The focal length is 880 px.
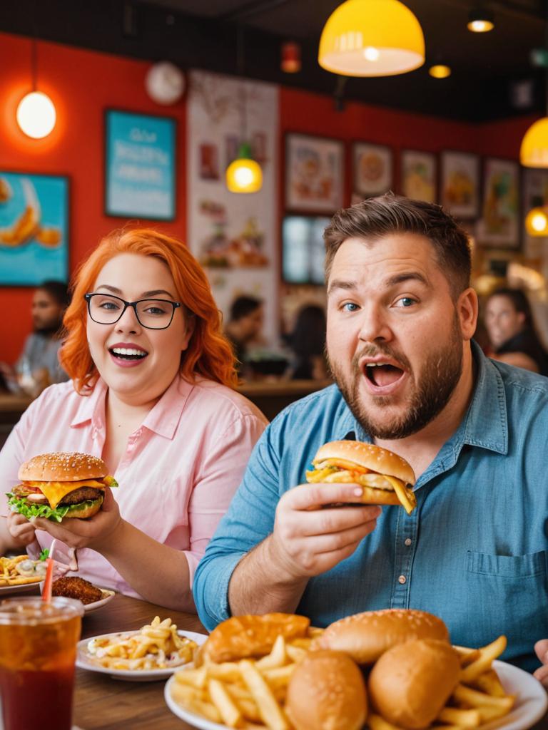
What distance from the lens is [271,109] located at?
9.14 meters

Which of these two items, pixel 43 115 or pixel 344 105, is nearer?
pixel 43 115

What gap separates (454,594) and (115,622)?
0.67m

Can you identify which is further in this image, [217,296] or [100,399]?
[217,296]

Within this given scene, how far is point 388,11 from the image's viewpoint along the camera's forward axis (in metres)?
4.09

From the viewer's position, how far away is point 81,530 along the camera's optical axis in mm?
1883

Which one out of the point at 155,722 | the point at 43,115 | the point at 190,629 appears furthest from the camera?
the point at 43,115

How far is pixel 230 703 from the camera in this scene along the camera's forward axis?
3.68ft

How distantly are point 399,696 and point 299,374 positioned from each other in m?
6.56

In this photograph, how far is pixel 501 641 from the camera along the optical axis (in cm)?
123

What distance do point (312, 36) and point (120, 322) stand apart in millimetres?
7344

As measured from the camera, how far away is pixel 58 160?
7.74 metres

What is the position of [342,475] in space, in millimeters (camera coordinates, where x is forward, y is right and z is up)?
(1570, 122, -196)

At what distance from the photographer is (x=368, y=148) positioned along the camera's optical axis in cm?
1006

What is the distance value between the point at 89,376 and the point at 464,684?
1724 millimetres

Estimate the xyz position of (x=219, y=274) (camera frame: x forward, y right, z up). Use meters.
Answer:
(8.84, -0.55, 0.91)

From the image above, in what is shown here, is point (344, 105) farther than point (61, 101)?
Yes

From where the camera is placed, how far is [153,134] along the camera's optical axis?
27.3 ft

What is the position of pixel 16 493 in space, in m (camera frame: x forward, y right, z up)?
(1.99, -0.58, -0.29)

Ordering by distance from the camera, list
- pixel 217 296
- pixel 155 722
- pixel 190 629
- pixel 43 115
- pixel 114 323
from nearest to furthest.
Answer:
pixel 155 722 < pixel 190 629 < pixel 114 323 < pixel 43 115 < pixel 217 296

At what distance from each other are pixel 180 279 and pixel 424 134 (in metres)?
8.80

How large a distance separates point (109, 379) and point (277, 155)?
721 centimetres

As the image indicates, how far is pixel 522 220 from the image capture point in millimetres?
11500
